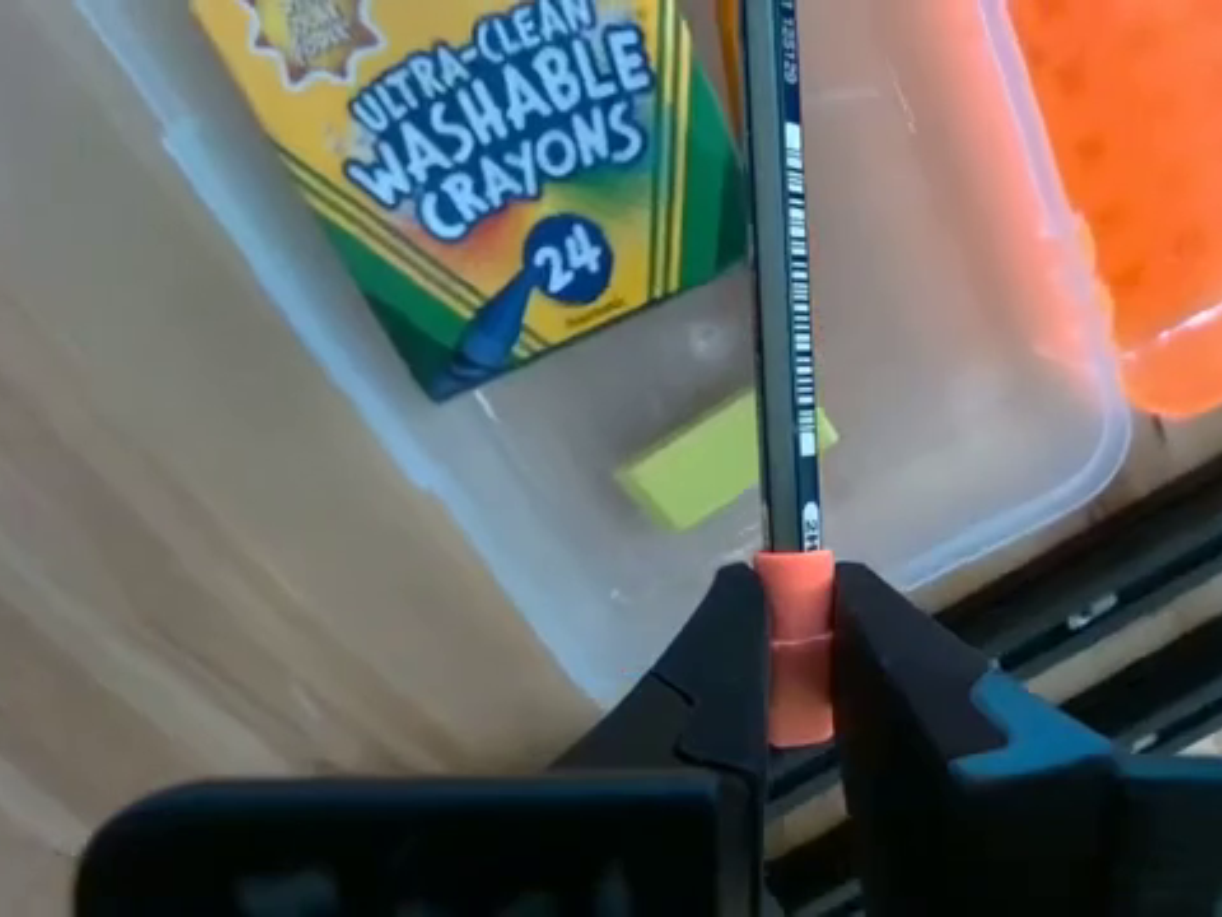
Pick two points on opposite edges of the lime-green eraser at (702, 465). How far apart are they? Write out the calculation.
Real span ≈ 2.1 cm
Opposite edges: (681, 431), (726, 502)
Span in the image = √((726 - 681)² + (502 - 431)²) = 84 px
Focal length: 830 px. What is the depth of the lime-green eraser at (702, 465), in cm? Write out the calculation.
Distance from the camera = focal length × real span / span in the image = 830 × 2.1 / 84 = 20.8 cm
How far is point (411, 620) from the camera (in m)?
0.213
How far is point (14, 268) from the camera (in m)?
0.166
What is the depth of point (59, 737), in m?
0.207
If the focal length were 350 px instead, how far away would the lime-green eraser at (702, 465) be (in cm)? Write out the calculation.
Distance from the camera = focal length × real span / span in the image = 350 × 2.1 / 84 = 8.8 cm
